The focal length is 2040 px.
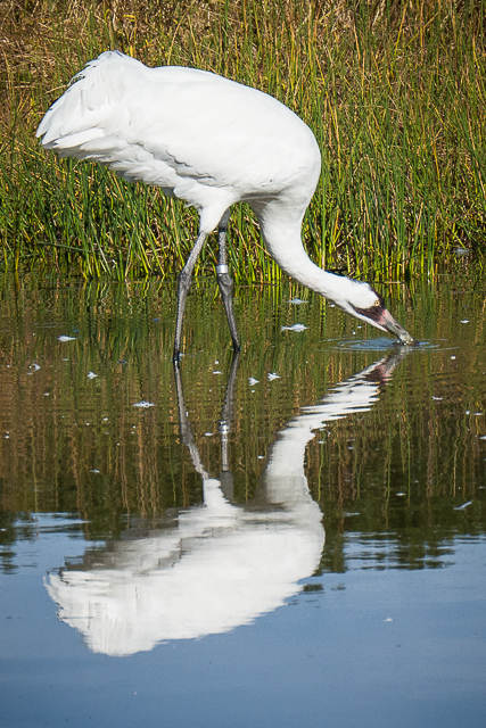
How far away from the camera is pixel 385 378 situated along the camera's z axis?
35.0 feet

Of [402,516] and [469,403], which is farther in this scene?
[469,403]

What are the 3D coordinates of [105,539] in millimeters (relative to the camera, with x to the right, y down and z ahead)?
(-421, 538, 6254)

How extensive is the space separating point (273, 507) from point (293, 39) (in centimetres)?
1118

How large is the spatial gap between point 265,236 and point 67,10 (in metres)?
14.4

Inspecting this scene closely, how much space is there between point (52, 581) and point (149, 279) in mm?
13128

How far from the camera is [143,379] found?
10.8 meters

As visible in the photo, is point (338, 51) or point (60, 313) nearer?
point (60, 313)

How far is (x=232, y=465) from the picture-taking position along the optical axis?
7773 millimetres

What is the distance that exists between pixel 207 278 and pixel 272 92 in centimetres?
235

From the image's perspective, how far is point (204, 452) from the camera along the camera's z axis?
8.16 m

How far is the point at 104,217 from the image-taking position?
60.9 feet

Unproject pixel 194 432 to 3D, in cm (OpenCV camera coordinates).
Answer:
(-21, 29, 872)

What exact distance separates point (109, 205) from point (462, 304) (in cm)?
485

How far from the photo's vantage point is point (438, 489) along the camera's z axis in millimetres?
7004

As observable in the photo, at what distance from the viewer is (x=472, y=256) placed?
20.1 metres

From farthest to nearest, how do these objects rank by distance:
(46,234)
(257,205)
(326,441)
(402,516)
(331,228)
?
(46,234) > (331,228) > (257,205) > (326,441) > (402,516)

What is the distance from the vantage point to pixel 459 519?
643 centimetres

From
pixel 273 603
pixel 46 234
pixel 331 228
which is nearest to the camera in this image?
pixel 273 603

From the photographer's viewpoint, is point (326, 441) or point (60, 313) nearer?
point (326, 441)

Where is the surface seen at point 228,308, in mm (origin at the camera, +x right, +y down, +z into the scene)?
(-92, -344, 12758)

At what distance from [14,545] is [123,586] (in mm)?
781

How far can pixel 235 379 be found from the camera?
1073cm
